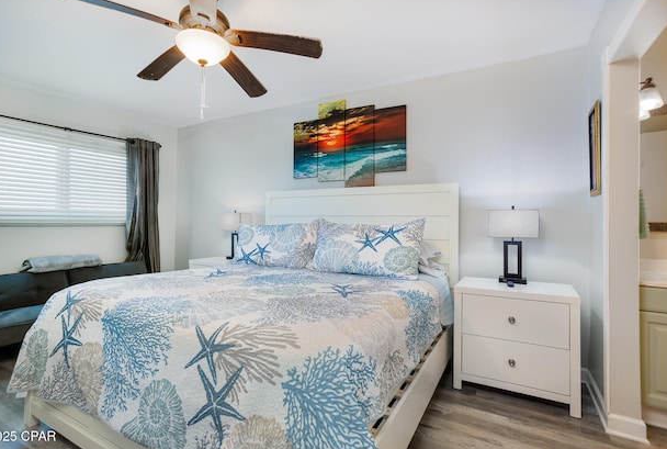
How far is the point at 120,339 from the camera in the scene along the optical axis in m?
1.33

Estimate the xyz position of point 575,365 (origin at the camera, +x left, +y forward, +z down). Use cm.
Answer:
(-138, 190, 80)

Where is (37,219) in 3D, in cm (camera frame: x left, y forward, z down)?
(288, 312, -6)

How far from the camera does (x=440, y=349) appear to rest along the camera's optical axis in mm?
2135

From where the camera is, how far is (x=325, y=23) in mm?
2124

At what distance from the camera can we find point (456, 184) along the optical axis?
2675mm

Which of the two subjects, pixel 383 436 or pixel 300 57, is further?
pixel 300 57

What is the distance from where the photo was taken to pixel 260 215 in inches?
149

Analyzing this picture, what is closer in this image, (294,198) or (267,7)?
(267,7)

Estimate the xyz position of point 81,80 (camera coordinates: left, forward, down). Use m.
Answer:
(2.32, 2.93, -1.32)

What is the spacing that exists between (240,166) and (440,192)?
7.83 ft

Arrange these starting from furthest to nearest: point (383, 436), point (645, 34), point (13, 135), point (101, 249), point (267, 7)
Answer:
point (101, 249) > point (13, 135) > point (267, 7) > point (645, 34) > point (383, 436)

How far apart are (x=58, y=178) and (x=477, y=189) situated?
13.3 ft

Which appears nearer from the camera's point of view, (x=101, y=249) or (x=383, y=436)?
(x=383, y=436)

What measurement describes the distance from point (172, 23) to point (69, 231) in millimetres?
2838

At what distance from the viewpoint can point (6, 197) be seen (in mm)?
2925

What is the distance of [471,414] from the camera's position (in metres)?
1.90

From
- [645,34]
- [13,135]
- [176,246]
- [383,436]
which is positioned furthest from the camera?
[176,246]

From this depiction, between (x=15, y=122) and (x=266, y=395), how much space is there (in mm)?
3699

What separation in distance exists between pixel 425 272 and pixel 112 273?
3197mm

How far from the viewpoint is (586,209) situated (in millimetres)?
2344

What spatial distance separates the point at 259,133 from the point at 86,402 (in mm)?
3024

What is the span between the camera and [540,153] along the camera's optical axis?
8.16 ft
